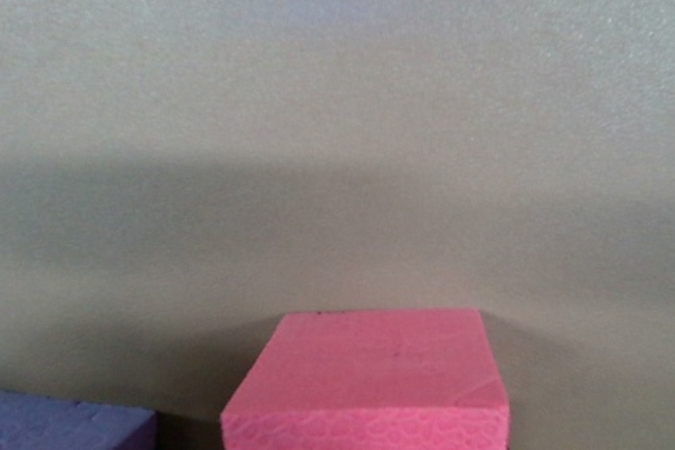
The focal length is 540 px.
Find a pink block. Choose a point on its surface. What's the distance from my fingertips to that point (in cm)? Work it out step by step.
Where the fingertips would meet: pixel (382, 446), depth ≈ 16.4 cm
Pink block: pixel (366, 423), depth ≈ 10.6 cm
Forward = object depth − fingertip depth = 10.6 − 16.4 = -5.8 cm
Right of the fingertips ≈ 0.1 cm
Down from the fingertips ≈ -2.6 cm
Distance = √(forward² + right² + down²) = √((-5.8)² + 0.1² + (-2.6)²) = 6.4 cm
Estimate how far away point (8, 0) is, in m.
0.143
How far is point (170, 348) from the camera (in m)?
0.167
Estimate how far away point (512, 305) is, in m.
0.163
